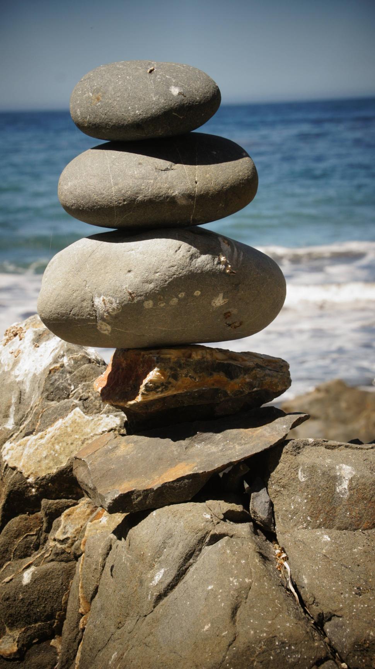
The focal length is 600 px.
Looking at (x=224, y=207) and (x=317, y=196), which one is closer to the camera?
(x=224, y=207)

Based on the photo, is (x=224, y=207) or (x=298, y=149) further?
(x=298, y=149)

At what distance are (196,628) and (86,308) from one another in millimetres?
1700

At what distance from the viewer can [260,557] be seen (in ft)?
9.78

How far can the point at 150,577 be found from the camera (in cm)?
302

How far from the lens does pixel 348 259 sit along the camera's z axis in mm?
13016

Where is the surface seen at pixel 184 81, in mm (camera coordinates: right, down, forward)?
(-16, -1363, 3250)

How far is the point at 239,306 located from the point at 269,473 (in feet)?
3.12

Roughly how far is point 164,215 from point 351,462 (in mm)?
1685

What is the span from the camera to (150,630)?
2855 mm

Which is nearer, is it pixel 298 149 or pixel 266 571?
pixel 266 571

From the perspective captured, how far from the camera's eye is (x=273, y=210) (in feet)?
57.4

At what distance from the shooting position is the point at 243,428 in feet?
11.6

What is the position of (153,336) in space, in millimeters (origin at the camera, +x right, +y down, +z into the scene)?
(-193, 13, 3432)

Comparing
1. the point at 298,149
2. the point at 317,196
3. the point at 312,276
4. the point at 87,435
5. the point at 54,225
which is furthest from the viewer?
the point at 298,149

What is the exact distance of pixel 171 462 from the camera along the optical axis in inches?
132

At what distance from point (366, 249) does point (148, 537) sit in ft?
38.8

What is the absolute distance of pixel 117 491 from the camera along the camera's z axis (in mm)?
3188

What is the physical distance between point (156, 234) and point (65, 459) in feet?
5.30

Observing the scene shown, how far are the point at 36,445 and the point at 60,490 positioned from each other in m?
0.35

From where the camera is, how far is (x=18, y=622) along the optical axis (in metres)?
3.59

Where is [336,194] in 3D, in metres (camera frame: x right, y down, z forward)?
(4.69, -4.40, 18.97)

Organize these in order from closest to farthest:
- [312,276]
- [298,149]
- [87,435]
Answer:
[87,435]
[312,276]
[298,149]
